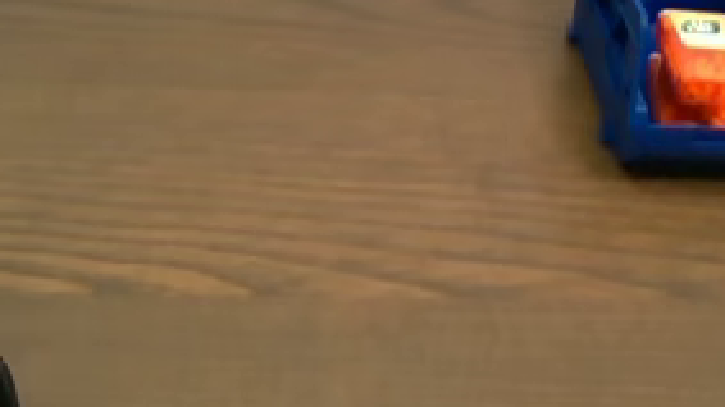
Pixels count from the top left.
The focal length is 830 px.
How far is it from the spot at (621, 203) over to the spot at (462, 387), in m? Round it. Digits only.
0.13

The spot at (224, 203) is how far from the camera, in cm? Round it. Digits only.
36

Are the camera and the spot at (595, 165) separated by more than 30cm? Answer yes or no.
Yes

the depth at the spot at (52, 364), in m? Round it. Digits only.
0.29

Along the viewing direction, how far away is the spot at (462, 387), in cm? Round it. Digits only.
29

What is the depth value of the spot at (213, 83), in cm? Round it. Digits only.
43

